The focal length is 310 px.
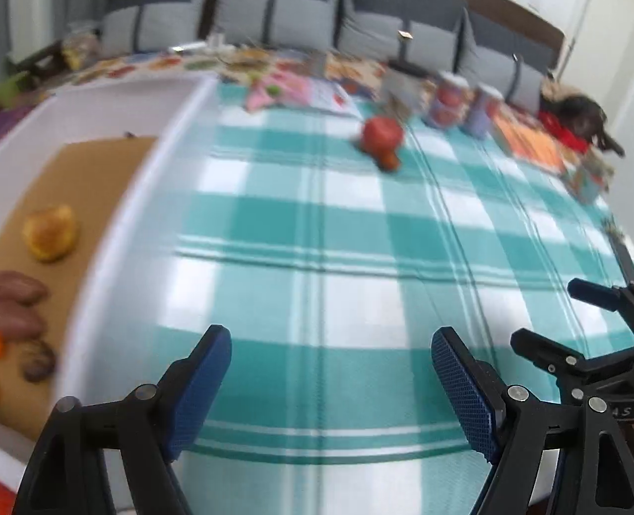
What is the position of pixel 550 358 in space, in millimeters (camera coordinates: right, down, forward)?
(133, 60, 131)

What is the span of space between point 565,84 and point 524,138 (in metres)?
1.105

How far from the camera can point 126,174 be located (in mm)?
344

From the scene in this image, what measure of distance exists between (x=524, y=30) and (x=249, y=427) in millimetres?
1946

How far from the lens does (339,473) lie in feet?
0.601

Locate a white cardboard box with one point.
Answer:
[106,236]

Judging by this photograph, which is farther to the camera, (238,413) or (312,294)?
(312,294)

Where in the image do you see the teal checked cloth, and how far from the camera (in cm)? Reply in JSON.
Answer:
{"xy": [333, 268], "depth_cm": 30.3}

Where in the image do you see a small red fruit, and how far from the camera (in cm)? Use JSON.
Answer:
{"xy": [387, 160], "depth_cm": 41.3}

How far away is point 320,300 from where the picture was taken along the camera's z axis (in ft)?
0.911

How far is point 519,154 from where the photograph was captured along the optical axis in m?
0.542

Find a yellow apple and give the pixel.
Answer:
(49, 233)

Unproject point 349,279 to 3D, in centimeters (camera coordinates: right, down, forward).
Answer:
(3.2, 2.1, 29.7)

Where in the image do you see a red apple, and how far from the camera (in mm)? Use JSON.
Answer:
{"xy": [382, 133], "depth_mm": 412}

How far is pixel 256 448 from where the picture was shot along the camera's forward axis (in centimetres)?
18.8

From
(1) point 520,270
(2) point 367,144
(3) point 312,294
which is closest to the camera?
(3) point 312,294

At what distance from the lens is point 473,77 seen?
113.4 centimetres

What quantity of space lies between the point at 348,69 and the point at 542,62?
112.1 cm

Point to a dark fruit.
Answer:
(37,360)

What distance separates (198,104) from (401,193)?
0.281 m

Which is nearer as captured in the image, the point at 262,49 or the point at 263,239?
the point at 263,239

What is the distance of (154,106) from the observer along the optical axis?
1.222 ft

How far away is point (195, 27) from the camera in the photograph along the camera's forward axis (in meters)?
1.006
